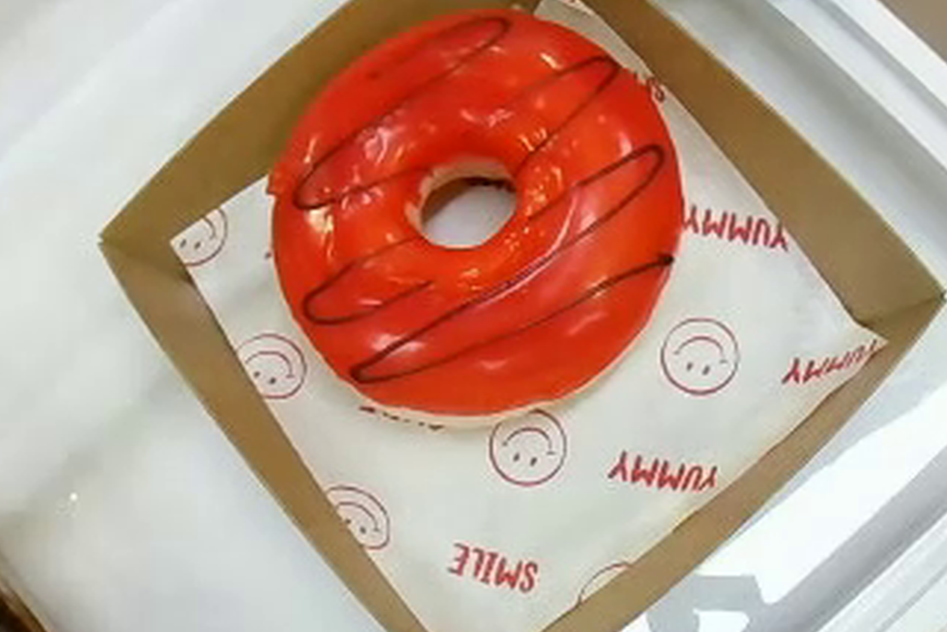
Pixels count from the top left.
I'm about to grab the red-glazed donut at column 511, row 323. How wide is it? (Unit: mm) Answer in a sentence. A gripper closing on the red-glazed donut at column 511, row 323 needs an opening of about 89 millimeters.
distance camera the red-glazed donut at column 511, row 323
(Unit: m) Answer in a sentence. The red-glazed donut at column 511, row 323 has a depth from the camera of 0.216 meters.
